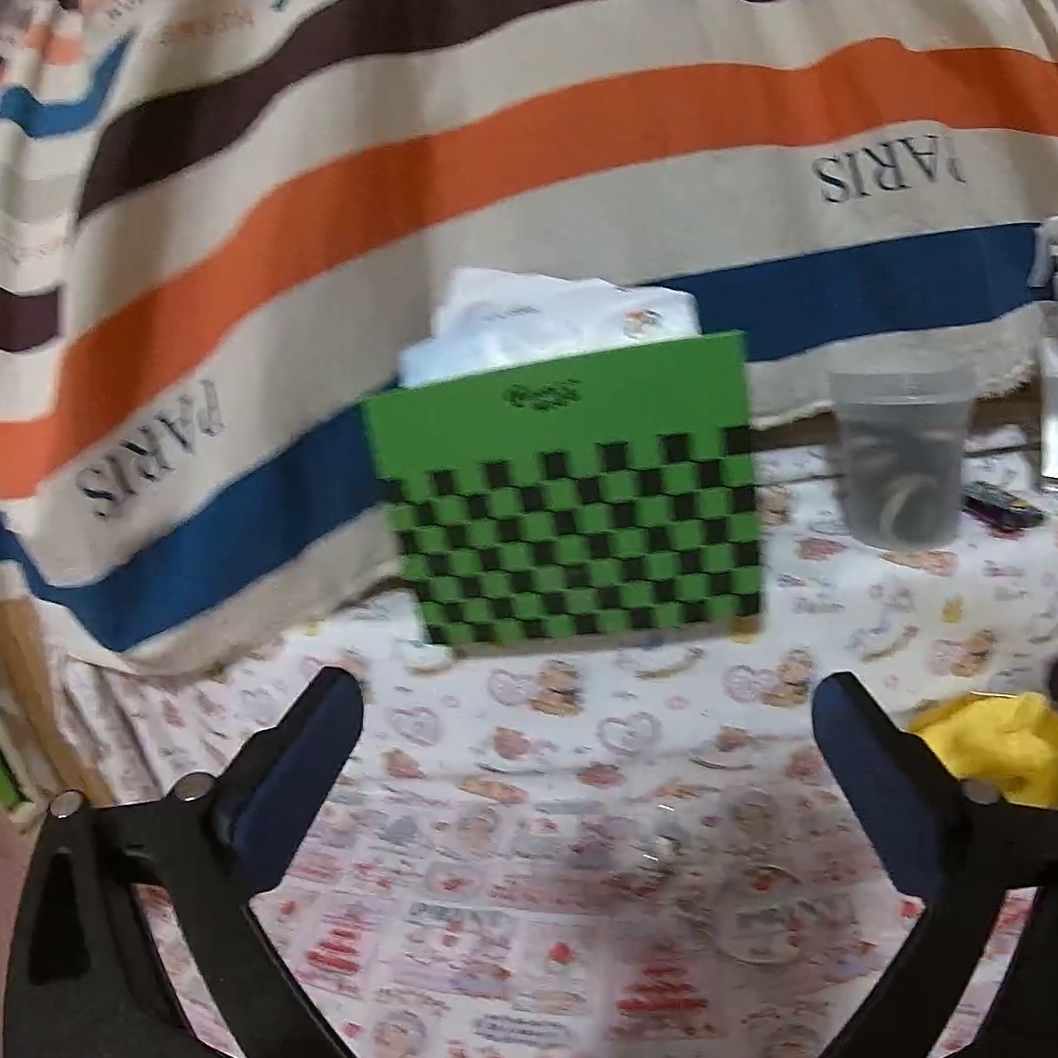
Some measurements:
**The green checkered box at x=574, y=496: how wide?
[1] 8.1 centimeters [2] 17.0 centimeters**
2

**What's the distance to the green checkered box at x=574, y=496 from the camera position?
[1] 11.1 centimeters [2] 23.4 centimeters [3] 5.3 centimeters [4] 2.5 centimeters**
2

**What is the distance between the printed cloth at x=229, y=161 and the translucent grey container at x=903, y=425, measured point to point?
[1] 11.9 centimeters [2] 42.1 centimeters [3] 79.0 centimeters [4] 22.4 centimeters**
2

